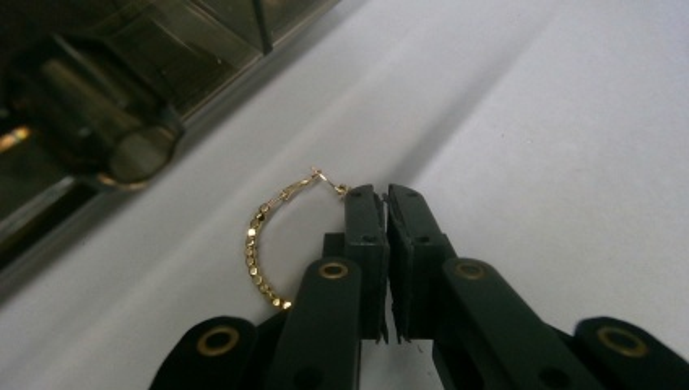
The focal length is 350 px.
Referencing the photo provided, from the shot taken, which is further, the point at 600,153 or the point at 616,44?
the point at 616,44

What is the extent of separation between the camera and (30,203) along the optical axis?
0.110 metres

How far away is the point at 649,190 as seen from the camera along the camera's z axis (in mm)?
120

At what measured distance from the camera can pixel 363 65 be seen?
142 millimetres

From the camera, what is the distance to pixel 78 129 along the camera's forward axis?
0.028 metres

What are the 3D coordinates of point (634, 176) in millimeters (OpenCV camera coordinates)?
(102, -7, 123)

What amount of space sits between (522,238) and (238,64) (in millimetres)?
124

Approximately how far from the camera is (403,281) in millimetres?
75

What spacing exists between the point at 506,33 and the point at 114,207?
167mm

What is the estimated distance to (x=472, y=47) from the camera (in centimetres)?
14.6

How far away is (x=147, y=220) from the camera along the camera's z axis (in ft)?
0.381

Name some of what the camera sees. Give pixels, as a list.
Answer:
- gold beaded hoop earring [252, 246]

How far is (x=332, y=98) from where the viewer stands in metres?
0.136

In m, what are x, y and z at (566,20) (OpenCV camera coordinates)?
(0.097, -0.076, 0.153)

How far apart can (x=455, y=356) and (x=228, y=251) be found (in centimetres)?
7.5

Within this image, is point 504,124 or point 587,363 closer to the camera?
point 587,363

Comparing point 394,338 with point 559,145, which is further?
point 559,145
